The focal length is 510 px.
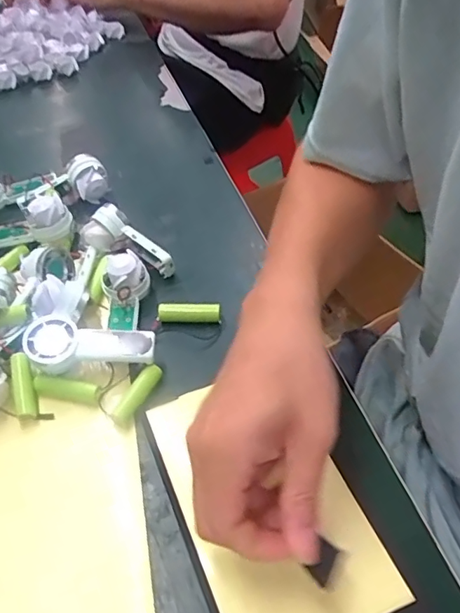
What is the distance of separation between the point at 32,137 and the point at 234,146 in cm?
52.5

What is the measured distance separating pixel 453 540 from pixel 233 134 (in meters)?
0.849

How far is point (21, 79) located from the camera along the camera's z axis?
701 mm

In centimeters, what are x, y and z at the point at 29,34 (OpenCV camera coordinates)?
(-28.3, -38.0, 73.5)

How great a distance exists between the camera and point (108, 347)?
37.0 cm

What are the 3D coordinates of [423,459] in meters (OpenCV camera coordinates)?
(0.154, 0.122, 0.406)

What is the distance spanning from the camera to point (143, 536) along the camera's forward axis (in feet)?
0.992

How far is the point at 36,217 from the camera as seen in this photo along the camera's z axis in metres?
0.445

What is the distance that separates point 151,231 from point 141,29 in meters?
0.479

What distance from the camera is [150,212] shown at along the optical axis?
521mm

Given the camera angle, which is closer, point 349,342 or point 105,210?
point 105,210

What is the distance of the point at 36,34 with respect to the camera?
745 mm

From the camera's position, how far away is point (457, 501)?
0.378m

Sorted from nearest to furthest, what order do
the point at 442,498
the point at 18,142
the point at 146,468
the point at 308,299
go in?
the point at 308,299 → the point at 146,468 → the point at 442,498 → the point at 18,142

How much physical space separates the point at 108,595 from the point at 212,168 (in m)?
0.425

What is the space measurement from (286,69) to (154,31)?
0.892ft

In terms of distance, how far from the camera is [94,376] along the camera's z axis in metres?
0.390

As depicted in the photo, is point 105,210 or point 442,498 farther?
point 105,210

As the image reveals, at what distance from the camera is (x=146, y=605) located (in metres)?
0.276

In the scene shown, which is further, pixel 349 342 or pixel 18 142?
pixel 18 142

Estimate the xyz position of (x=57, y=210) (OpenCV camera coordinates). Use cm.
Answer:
(-15.3, -8.4, 45.3)

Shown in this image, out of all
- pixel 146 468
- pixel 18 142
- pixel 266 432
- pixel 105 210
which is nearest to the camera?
pixel 266 432

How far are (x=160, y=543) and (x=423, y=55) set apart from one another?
30.4cm
